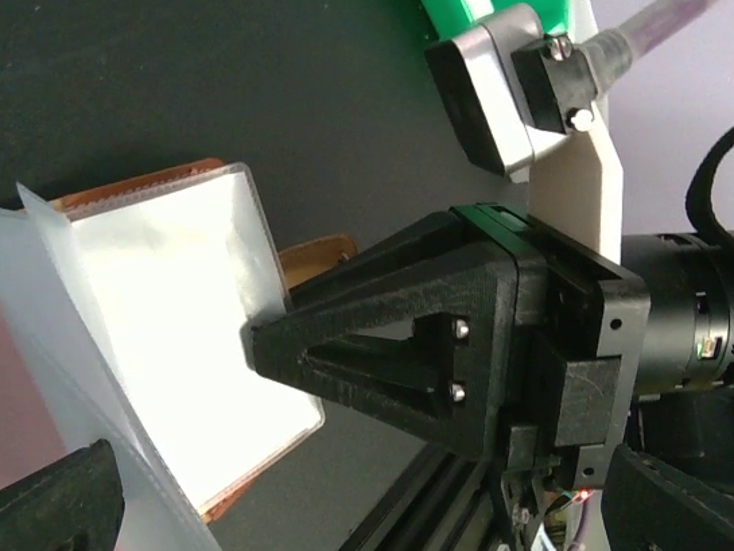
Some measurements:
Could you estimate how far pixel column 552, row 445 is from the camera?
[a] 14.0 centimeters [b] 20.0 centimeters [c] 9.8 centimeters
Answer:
[a]
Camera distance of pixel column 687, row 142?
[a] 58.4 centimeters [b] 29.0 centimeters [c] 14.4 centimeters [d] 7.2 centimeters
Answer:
[a]
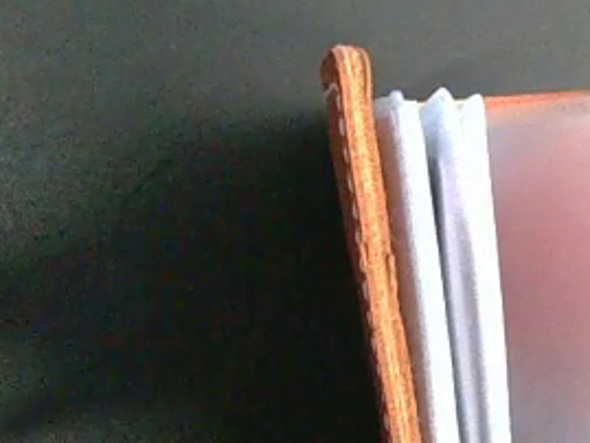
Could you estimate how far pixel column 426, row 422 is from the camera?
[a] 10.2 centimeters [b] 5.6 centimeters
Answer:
[a]
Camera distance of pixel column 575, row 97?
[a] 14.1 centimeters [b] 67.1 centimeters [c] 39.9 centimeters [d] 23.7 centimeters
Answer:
[a]
